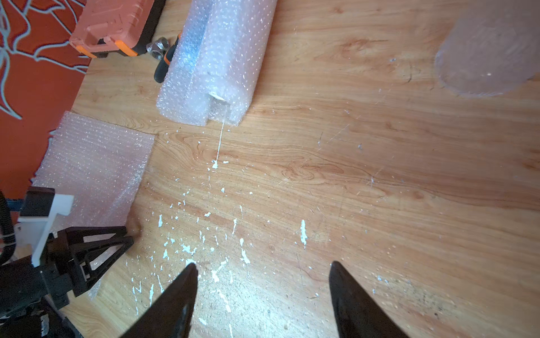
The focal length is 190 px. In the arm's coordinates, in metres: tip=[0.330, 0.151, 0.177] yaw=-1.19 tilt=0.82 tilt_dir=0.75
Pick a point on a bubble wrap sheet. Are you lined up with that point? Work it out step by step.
Bubble wrap sheet: at (212, 74)
Going straight down, the gripper lands at: (311, 244)
Error right in the image ≈ -0.103 m
Error up in the image ≈ 0.200 m
Image right, in the arm's axes = (cos(yaw), sin(yaw)) = (cos(-1.19), sin(-1.19)) = (0.372, -0.928)
Image up, in the arm's axes = (-sin(yaw), cos(yaw)) = (0.928, 0.372)
Move = error right · image right + error up · image up = -0.103 · (0.372, -0.928) + 0.200 · (0.928, 0.372) = (0.147, 0.170) m
New position = tip + move = (0.330, 0.151) + (0.147, 0.170) = (0.477, 0.321) m
Distance to move = √(0.147² + 0.170²) = 0.225 m
Lined up (within 0.02 m)? 0.225 ≥ 0.02, so no
